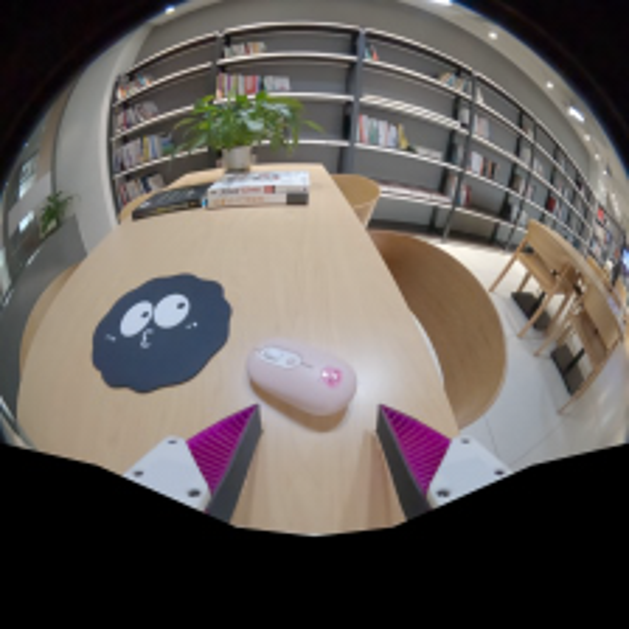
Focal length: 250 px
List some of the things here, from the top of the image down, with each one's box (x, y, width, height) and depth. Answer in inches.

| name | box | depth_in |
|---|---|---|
| green potted plant | [168, 90, 155, 81] | 20.7 |
| book | [208, 171, 101, 28] | 22.4 |
| wooden chair | [331, 174, 48, 53] | 36.3 |
| book | [132, 185, 76, 34] | 22.0 |
| book | [208, 191, 101, 17] | 21.9 |
| wooden chair | [371, 230, 134, 200] | 17.7 |
| black mouse pad | [93, 275, 137, 118] | 10.1 |
| pink computer mouse | [247, 337, 110, 79] | 7.6 |

